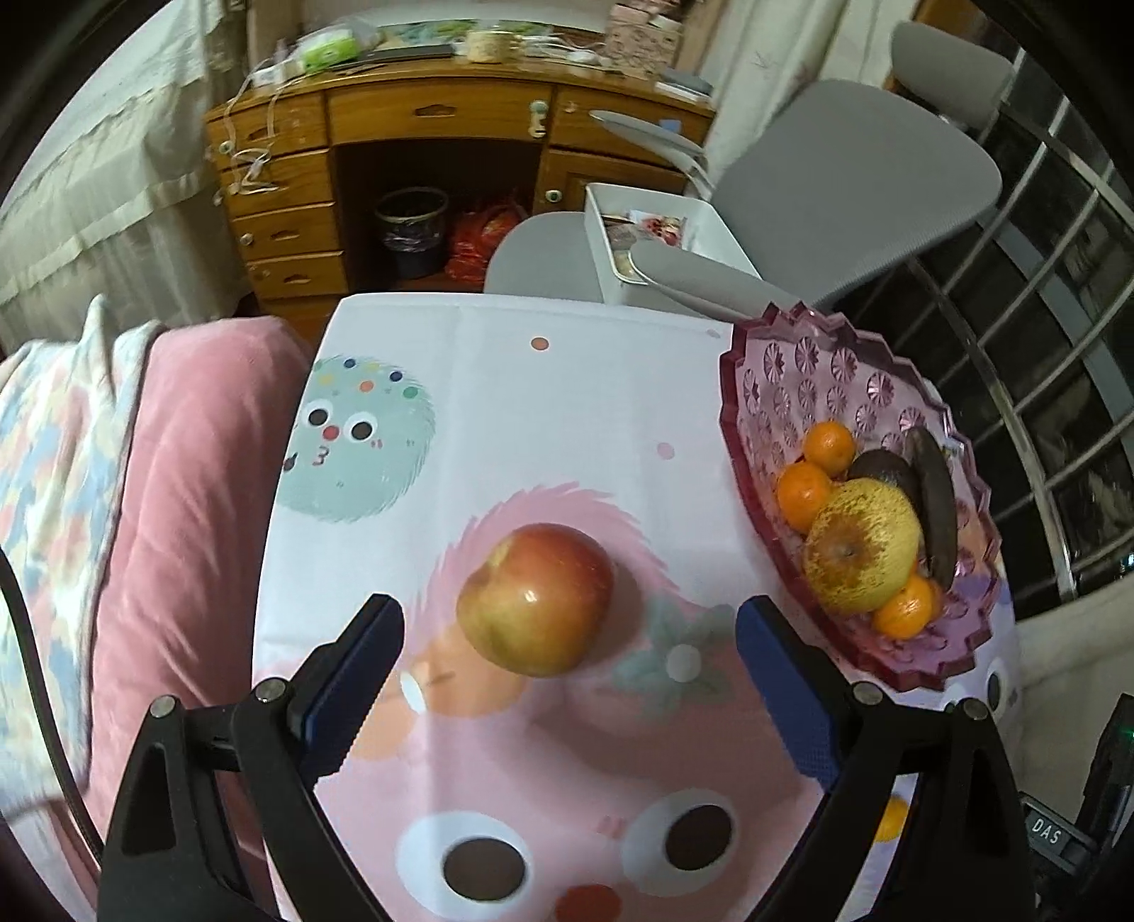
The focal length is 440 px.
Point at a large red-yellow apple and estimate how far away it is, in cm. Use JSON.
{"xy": [533, 609], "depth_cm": 15.9}
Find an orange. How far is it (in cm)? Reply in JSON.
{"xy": [805, 488], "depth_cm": 23.4}
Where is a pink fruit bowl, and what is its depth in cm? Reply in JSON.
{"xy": [797, 369], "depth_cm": 28.6}
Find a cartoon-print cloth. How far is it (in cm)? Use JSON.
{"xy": [636, 786], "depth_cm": 18.0}
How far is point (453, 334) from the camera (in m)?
0.291
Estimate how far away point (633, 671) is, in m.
0.209
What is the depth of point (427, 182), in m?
1.130
